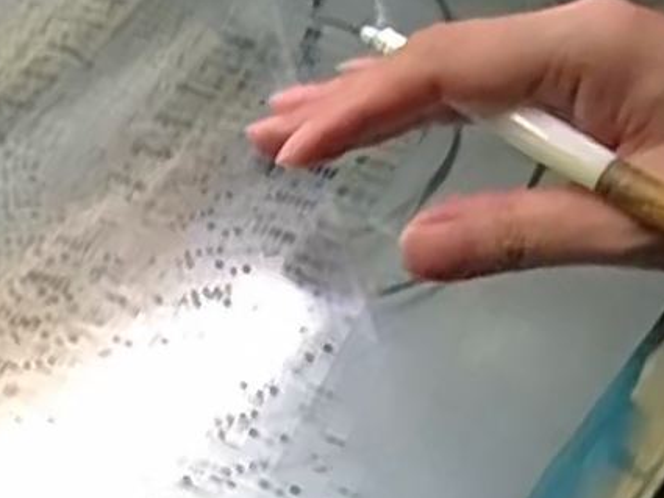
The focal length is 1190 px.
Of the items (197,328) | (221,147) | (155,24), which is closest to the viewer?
(197,328)

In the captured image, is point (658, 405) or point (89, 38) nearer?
point (658, 405)

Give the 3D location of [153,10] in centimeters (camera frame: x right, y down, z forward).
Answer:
(-5.4, -7.3, 36.5)

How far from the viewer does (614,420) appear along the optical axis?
28.0 centimetres

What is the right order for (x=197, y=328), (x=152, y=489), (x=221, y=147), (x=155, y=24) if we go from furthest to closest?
(x=155, y=24)
(x=221, y=147)
(x=197, y=328)
(x=152, y=489)

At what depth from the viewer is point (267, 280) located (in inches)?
11.61

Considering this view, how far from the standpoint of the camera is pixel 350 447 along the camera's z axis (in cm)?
26.7

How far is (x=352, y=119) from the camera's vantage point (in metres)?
0.28

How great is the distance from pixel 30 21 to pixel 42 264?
9.7cm

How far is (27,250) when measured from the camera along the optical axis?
303 mm

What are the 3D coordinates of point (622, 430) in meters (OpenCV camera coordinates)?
(0.069, 0.043, 0.279)

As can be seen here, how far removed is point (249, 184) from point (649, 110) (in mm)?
107

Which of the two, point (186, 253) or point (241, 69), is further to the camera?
point (241, 69)

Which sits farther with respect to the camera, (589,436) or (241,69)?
(241,69)

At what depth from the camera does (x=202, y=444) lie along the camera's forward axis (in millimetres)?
267

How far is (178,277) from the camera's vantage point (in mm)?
296

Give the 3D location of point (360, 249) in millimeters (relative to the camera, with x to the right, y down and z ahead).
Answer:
(7, 0, 302)

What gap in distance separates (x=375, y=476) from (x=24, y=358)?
0.285 feet

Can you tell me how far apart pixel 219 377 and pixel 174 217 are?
0.05 meters

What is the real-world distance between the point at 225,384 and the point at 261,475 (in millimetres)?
25

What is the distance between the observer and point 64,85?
0.34 meters

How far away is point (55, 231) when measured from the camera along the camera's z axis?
1.007 feet

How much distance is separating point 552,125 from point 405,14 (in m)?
0.39
